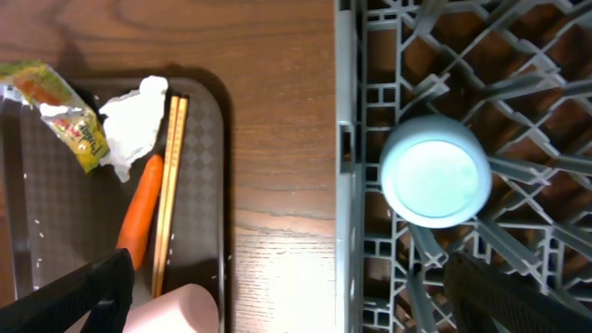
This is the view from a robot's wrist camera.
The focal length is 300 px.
From the carrot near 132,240, the jaws are off to the right as seen in the photo.
Relative to the brown serving tray near 68,203, the gripper is on the right.
